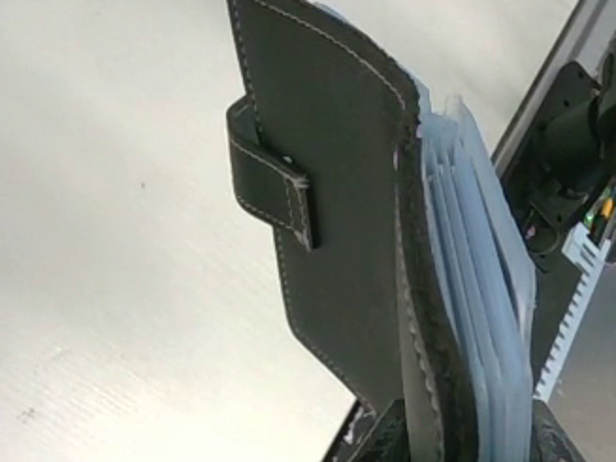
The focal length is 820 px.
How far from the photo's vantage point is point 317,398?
48.6cm

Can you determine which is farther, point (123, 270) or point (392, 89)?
point (123, 270)

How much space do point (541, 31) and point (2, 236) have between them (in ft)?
1.527

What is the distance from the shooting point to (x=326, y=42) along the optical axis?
167 mm

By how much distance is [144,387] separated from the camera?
0.442 metres

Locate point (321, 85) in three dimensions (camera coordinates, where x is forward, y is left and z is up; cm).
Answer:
(17.4, -0.4, 2.9)

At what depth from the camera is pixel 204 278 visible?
1.564ft

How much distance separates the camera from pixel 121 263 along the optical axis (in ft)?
1.502

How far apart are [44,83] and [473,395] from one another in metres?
0.407

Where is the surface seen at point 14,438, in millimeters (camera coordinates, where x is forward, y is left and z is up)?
(407, 134, -98)

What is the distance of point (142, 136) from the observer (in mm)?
487

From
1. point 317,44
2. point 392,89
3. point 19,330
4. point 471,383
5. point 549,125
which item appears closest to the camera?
point 471,383

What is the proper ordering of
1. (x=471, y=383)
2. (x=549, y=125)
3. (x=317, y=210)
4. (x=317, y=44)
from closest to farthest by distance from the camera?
(x=471, y=383) < (x=317, y=44) < (x=317, y=210) < (x=549, y=125)

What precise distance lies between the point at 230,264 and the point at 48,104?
12.4cm

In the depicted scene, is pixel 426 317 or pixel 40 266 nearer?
pixel 426 317

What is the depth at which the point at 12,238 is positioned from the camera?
0.437 metres

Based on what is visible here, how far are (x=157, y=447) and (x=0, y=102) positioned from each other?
19.1 cm

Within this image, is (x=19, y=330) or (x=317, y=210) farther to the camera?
(x=19, y=330)

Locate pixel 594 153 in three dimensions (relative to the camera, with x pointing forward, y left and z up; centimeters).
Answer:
(57.7, -20.9, 5.8)

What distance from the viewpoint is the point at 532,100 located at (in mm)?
654

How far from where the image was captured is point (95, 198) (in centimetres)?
46.3

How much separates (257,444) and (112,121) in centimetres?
19.3
